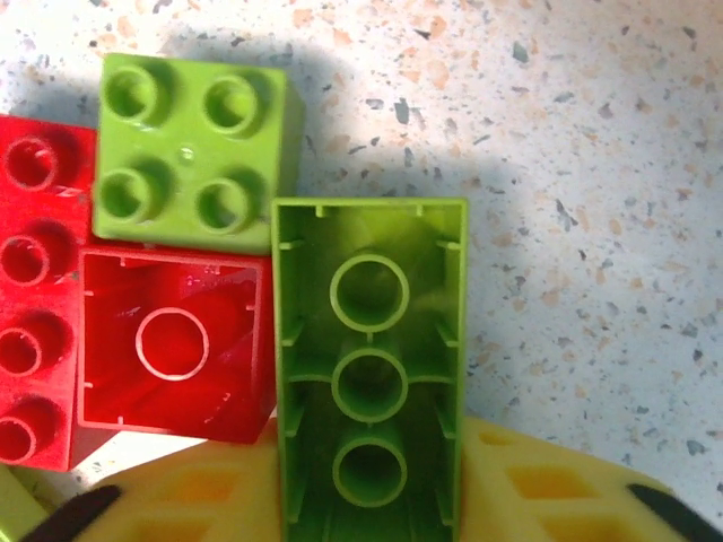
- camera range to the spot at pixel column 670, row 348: 0.095m
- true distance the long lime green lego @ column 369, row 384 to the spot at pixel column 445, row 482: 0.023m
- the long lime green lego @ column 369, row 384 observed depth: 0.086m
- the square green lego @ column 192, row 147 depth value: 0.074m
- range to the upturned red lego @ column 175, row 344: 0.079m
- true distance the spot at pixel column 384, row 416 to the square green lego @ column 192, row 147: 0.055m
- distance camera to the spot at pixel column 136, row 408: 0.079m
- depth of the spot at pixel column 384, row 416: 0.074m
